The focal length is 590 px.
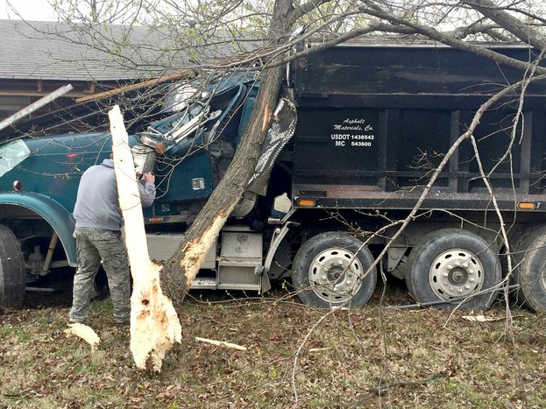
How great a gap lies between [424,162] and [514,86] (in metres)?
2.02

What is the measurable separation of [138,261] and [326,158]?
97.8 inches

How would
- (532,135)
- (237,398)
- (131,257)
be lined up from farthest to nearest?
(532,135), (131,257), (237,398)

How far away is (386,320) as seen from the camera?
19.7 feet

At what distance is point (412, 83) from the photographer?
21.0 ft

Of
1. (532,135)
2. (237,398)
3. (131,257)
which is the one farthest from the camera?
(532,135)

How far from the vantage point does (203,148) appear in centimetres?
686

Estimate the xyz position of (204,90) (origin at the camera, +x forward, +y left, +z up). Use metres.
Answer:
(6.90, 0.80, 1.33)

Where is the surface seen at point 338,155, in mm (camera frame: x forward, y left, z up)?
(6609, -736, 549)

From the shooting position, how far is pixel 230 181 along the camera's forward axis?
6348mm

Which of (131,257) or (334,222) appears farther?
(334,222)

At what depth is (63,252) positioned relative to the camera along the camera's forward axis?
721 centimetres

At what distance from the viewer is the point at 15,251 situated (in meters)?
6.43

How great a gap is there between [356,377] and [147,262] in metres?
2.05

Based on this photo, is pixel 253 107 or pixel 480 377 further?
pixel 253 107

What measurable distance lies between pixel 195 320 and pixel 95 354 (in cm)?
115

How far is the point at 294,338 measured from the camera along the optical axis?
5.52 meters

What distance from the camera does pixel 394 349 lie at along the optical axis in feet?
17.3

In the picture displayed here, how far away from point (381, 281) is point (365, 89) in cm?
246

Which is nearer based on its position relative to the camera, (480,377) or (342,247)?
(480,377)

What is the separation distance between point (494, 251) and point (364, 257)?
1526mm

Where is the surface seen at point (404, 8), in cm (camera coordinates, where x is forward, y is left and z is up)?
(649, -145, 216)

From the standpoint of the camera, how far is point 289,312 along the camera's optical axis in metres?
6.44
